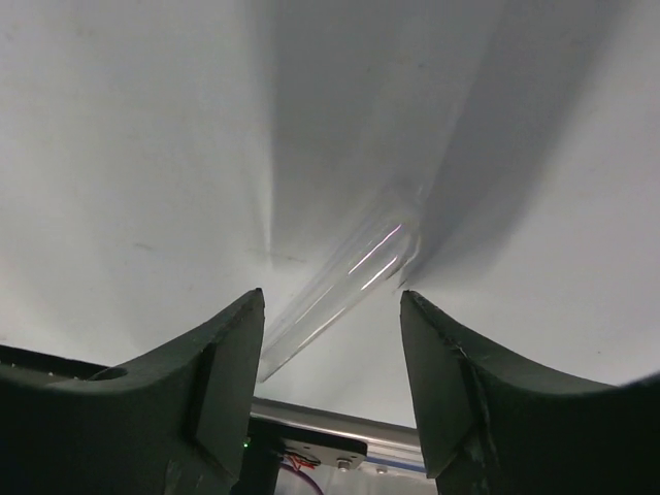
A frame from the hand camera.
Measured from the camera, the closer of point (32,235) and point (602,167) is point (602,167).
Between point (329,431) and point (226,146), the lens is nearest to point (226,146).
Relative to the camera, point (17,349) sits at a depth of 30.6 centimeters.
